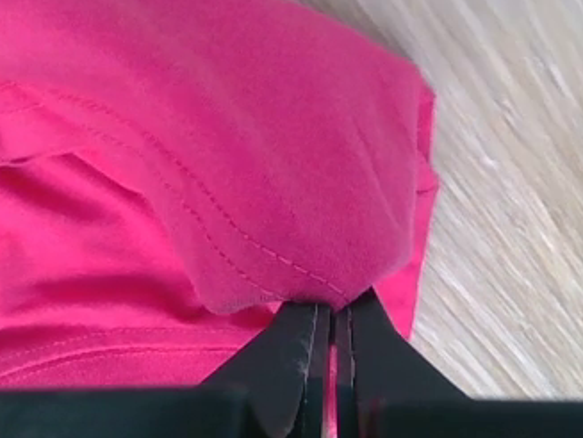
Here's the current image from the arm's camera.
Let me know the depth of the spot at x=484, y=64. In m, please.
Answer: 0.246m
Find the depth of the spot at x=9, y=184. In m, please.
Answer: 0.222m
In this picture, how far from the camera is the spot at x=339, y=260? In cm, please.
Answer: 14.2cm
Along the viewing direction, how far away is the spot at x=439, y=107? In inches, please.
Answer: 9.8in
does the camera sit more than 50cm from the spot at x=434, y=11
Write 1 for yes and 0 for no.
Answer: 0
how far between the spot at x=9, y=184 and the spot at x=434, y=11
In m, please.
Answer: 0.148m
